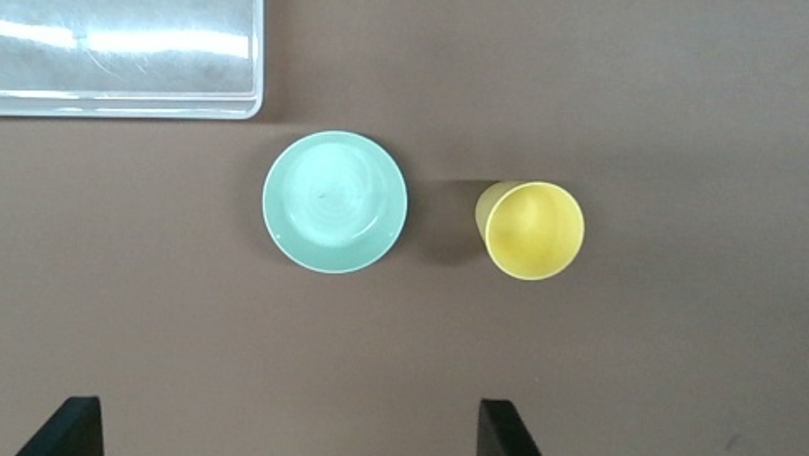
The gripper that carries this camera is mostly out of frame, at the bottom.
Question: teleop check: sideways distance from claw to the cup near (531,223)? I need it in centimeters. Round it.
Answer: I'd say 19 cm right.

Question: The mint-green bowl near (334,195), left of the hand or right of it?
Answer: Right!

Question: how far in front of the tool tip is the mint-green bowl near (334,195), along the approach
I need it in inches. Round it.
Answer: About 16 in, forward only.

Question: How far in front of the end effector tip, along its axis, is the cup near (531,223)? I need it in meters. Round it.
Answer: 0.41 m ahead.

